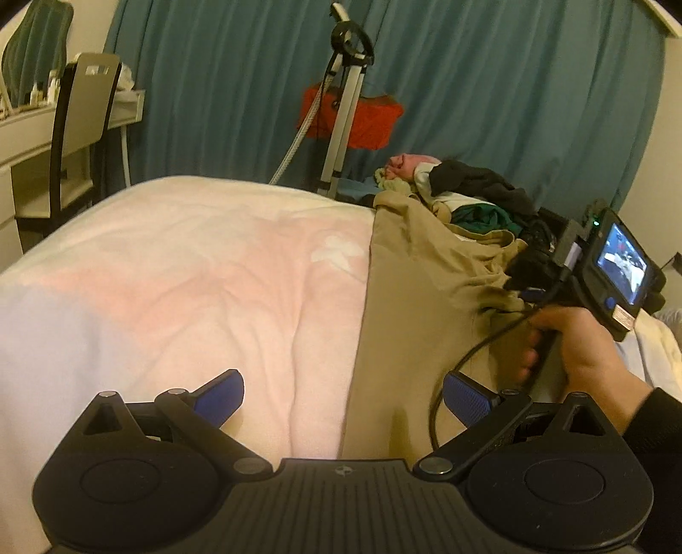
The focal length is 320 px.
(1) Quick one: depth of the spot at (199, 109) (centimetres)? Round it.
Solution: 122 cm
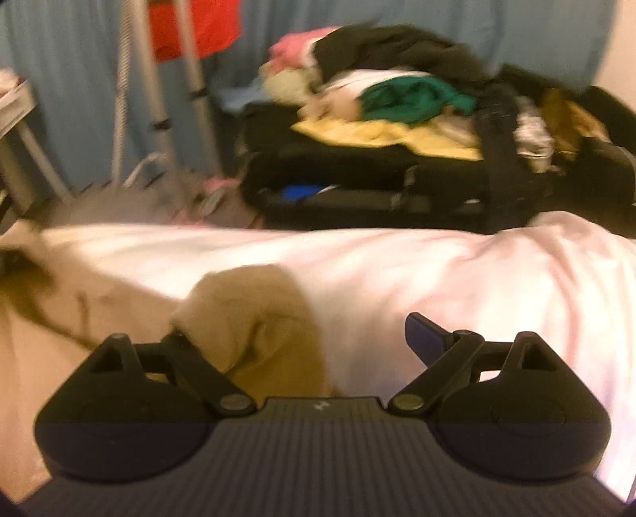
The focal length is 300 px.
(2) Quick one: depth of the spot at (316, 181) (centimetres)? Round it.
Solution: 68 cm
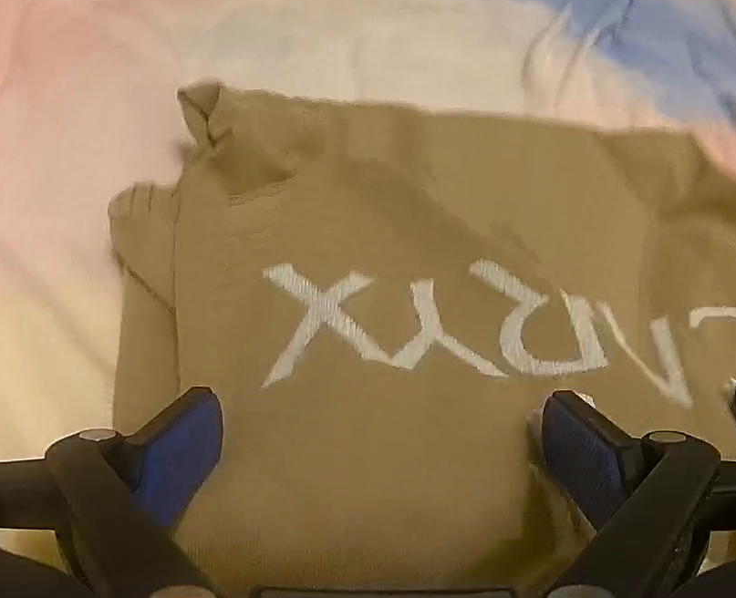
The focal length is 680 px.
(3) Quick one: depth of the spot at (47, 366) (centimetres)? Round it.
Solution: 20 cm
